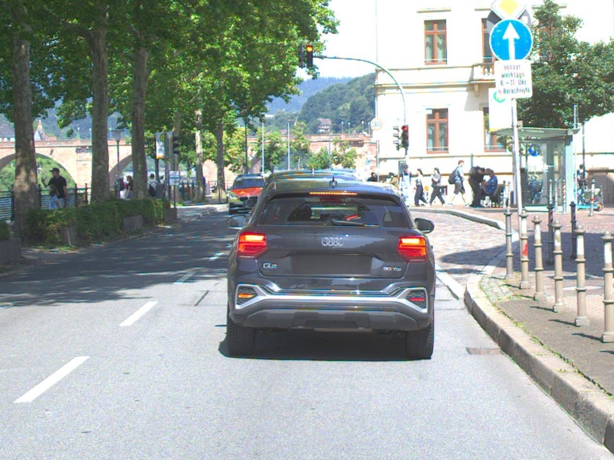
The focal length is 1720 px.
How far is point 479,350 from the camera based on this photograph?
51.8 feet

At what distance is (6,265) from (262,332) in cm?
1647

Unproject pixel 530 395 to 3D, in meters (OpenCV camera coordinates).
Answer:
(1.61, 1.19, 12.42)

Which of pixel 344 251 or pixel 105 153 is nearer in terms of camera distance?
pixel 344 251

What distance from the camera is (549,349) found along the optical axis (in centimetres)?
1415

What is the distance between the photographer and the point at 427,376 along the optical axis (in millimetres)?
13509

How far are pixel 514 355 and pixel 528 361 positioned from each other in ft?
2.86

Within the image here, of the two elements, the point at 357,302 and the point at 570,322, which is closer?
the point at 357,302

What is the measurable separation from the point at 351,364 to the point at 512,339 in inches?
94.7

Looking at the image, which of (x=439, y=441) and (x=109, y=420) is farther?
(x=109, y=420)

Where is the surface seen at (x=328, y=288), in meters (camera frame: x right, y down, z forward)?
(0.17, 0.47, 13.87)

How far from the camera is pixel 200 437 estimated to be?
1032cm

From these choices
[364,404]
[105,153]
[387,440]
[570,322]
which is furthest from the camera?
[105,153]

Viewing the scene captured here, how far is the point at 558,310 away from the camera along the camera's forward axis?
1737 centimetres

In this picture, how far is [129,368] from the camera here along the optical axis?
13903 mm

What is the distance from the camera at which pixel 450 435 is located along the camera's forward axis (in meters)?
10.4

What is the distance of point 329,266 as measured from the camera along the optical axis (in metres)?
14.1

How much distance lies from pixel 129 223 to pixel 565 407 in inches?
1417

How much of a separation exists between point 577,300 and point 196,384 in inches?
261

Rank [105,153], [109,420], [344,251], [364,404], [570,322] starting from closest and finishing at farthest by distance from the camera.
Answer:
[109,420] < [364,404] < [344,251] < [570,322] < [105,153]

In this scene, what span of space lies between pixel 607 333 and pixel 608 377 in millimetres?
3142

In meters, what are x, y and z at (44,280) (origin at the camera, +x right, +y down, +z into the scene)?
(-3.99, 0.77, 26.33)

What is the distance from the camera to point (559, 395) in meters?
12.3
